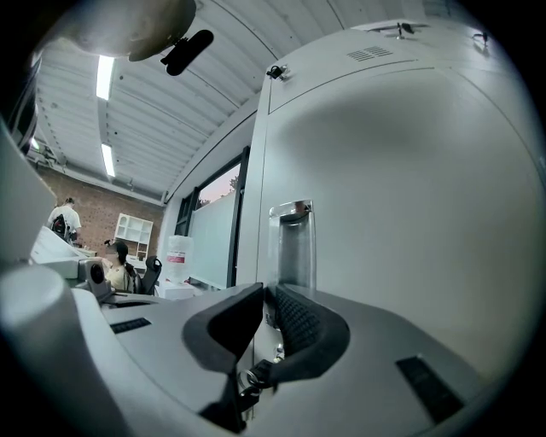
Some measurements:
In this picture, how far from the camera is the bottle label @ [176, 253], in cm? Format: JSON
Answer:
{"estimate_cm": 103.2}
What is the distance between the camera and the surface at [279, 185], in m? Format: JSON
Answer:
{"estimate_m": 0.127}
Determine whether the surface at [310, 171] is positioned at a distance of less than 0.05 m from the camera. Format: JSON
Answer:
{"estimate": false}
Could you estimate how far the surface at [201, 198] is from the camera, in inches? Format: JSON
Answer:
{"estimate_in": 94.2}
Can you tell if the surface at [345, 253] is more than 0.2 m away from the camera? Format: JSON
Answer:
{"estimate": false}
